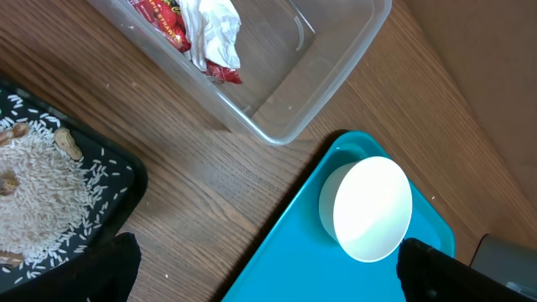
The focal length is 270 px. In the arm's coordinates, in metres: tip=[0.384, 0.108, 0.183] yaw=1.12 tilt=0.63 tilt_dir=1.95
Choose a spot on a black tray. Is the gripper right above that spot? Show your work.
Black tray: at (90, 139)
Going straight down, the gripper lands at: (183, 183)
Gap right in the image ≈ -0.076 m
Gap up in the image ≈ 0.041 m
Image right, in the arm's axes = (cos(yaw), sin(yaw)) = (cos(1.12), sin(1.12)) = (0.436, 0.900)
Image up, in the arm's axes = (-sin(yaw), cos(yaw)) = (-0.900, 0.436)
Move = gap right × image right + gap up × image up = -0.076 × (0.436, 0.900) + 0.041 × (-0.900, 0.436) = (-0.070, -0.051) m
New position = tip + move = (0.384, 0.108) + (-0.070, -0.051) = (0.314, 0.057) m
Length of the move = √((-0.070)² + (-0.051)²) = 0.087 m
Lined up (within 0.02 m)? 0.087 ≥ 0.02, so no
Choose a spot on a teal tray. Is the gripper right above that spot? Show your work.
Teal tray: at (300, 268)
Going straight down, the gripper lands at: (183, 183)
Gap right in the image ≈ 0.136 m
Gap up in the image ≈ -0.109 m
Image right, in the arm's axes = (cos(yaw), sin(yaw)) = (cos(1.12), sin(1.12)) = (0.436, 0.900)
Image up, in the arm's axes = (-sin(yaw), cos(yaw)) = (-0.900, 0.436)
Move = gap right × image right + gap up × image up = 0.136 × (0.436, 0.900) + (-0.109) × (-0.900, 0.436) = (0.157, 0.075) m
New position = tip + move = (0.384, 0.108) + (0.157, 0.075) = (0.541, 0.183) m
Length of the move = √(0.157² + 0.075²) = 0.174 m
Lined up (within 0.02 m)? 0.174 ≥ 0.02, so no
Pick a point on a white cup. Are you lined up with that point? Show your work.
White cup: at (366, 194)
Going straight down, the gripper lands at: (183, 183)
Gap right in the image ≈ 0.219 m
Gap up in the image ≈ -0.022 m
Image right, in the arm's axes = (cos(yaw), sin(yaw)) = (cos(1.12), sin(1.12)) = (0.436, 0.900)
Image up, in the arm's axes = (-sin(yaw), cos(yaw)) = (-0.900, 0.436)
Move = gap right × image right + gap up × image up = 0.219 × (0.436, 0.900) + (-0.022) × (-0.900, 0.436) = (0.115, 0.188) m
New position = tip + move = (0.384, 0.108) + (0.115, 0.188) = (0.499, 0.296) m
Length of the move = √(0.115² + 0.188²) = 0.220 m
Lined up (within 0.02 m)? 0.220 ≥ 0.02, so no
